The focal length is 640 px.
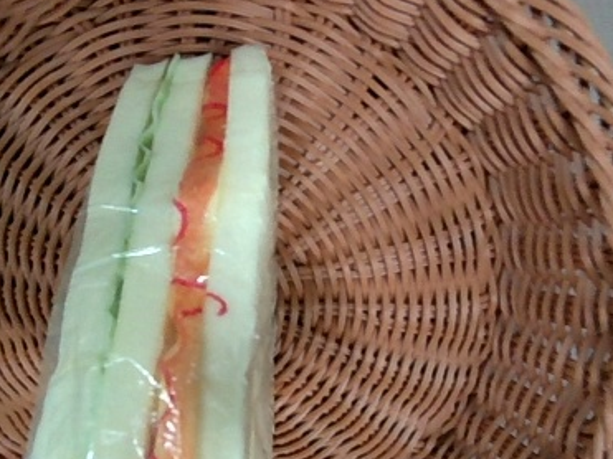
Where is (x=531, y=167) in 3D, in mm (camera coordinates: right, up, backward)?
(74, 20, -215)

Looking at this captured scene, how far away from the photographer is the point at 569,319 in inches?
8.61

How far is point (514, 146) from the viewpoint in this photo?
215 millimetres

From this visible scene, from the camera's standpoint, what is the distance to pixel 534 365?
22.8 cm

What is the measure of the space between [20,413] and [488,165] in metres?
0.198

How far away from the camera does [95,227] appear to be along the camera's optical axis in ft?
0.550

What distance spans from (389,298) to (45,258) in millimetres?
131

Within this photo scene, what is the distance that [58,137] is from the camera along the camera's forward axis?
0.754ft

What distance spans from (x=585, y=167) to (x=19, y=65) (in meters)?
0.191

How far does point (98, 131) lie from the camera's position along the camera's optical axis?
0.229 metres

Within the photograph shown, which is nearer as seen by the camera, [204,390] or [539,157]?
[204,390]

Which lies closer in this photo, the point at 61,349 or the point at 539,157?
the point at 61,349

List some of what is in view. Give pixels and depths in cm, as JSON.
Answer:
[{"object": "sandwich", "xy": [166, 345], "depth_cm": 15.6}]

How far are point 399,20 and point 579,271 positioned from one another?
0.332 ft

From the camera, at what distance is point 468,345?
242 millimetres

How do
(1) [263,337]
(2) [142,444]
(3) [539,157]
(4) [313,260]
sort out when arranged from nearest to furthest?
(2) [142,444] → (1) [263,337] → (3) [539,157] → (4) [313,260]

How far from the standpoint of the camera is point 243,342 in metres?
0.161

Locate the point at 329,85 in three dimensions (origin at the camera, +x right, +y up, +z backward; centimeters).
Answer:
(0.8, 5.0, -22.5)
